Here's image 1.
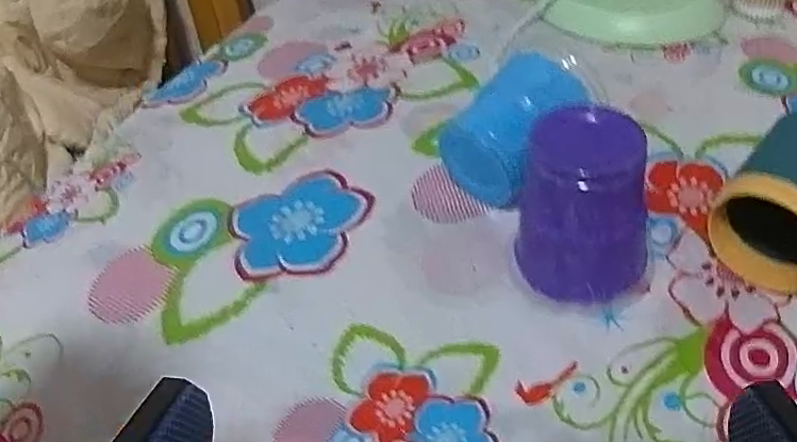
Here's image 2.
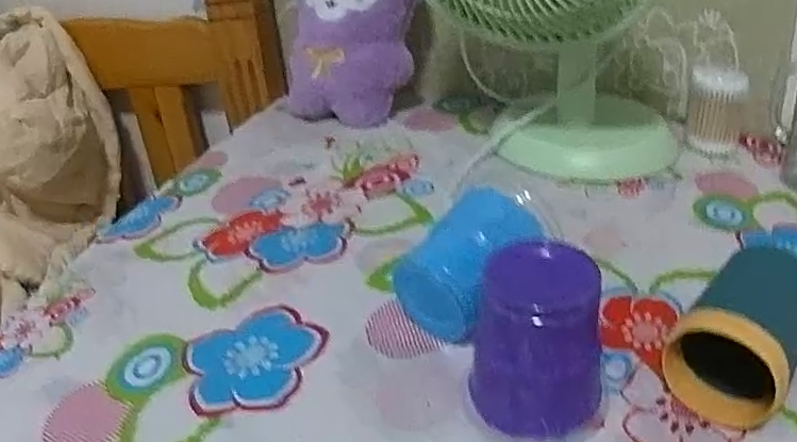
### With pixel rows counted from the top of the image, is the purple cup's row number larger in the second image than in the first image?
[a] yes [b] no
[a] yes

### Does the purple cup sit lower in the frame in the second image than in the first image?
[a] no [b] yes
[b] yes

